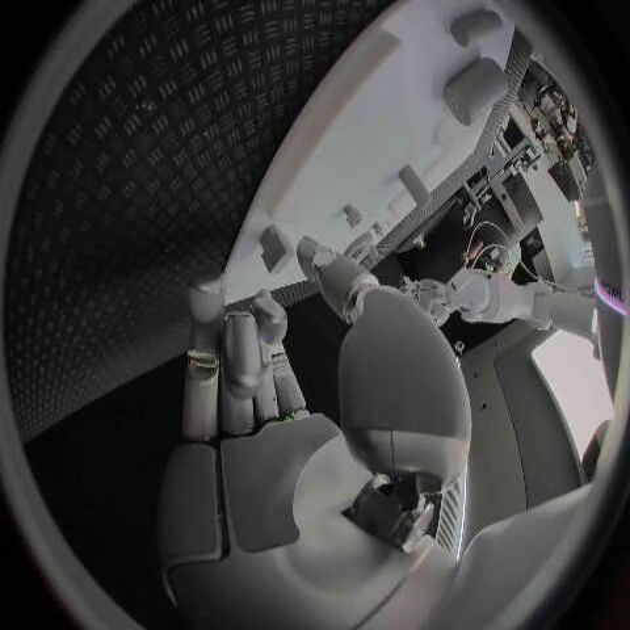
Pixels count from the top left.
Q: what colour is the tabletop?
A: white or pale grey
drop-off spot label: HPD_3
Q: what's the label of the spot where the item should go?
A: it should go to the spot labelled HPD_3.
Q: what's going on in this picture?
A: a grey robot hand is held near a white table with several grey objects on it, with another robot hand and some lab clutter in the background.
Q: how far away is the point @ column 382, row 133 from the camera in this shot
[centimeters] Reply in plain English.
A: The z-distance from the camera to the point @ column 382, row 133 is 8.4 centimeters.
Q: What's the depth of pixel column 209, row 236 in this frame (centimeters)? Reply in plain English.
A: Relative to the camera, pixel column 209, row 236 sits at a depth of 10.3 centimeters.
